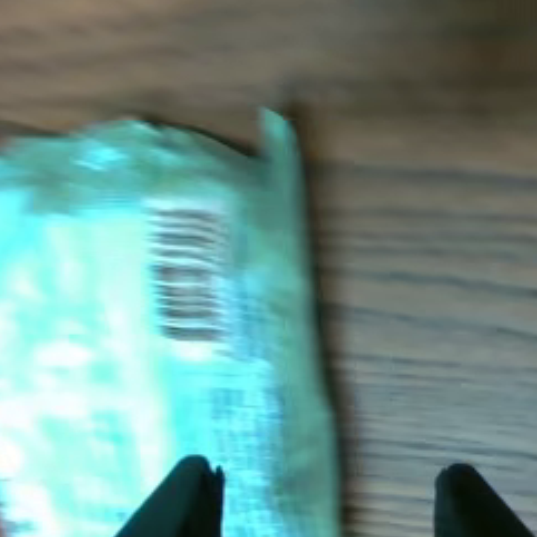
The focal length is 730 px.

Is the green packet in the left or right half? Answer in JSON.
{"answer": "left"}
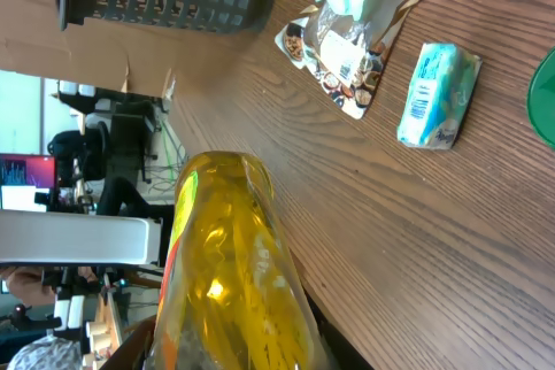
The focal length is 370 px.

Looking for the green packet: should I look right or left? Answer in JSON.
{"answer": "right"}
